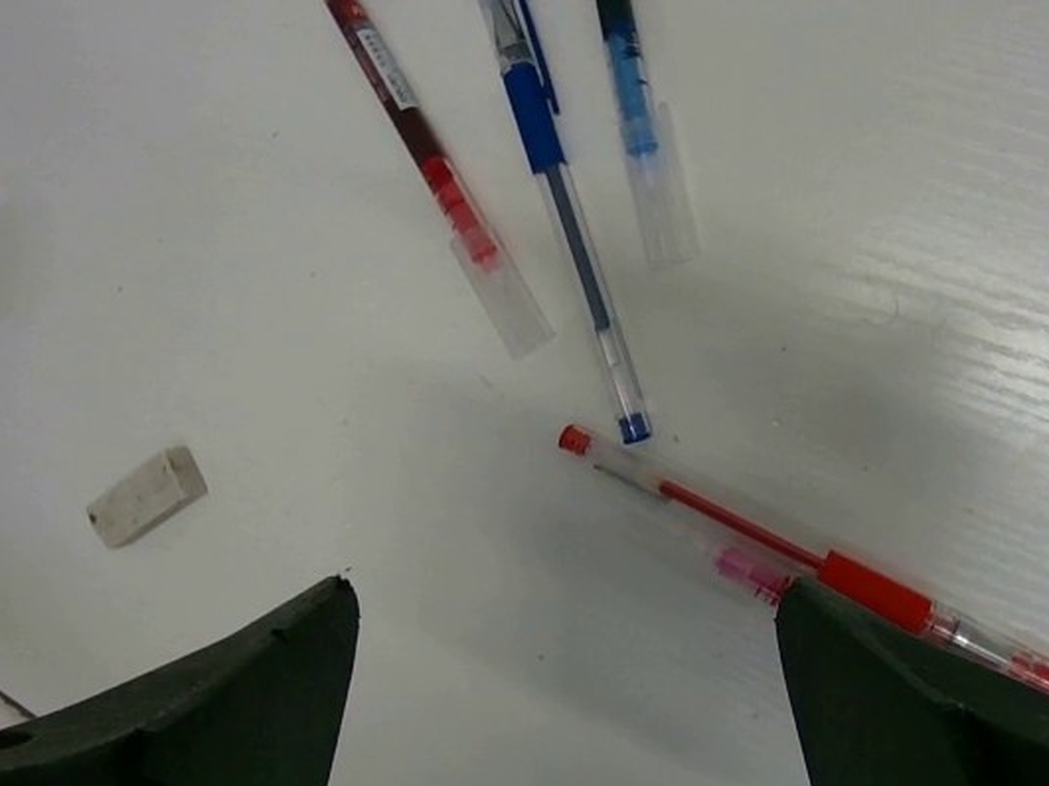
Measuring each object's horizontal distance from the right edge of the image, which is farther, the beige eraser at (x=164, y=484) or the blue pen at (x=660, y=198)?
=> the beige eraser
Would the claim 'the red pen at (x=520, y=324) sits to the left of the beige eraser from the camera's view' be a mistake?
=> yes
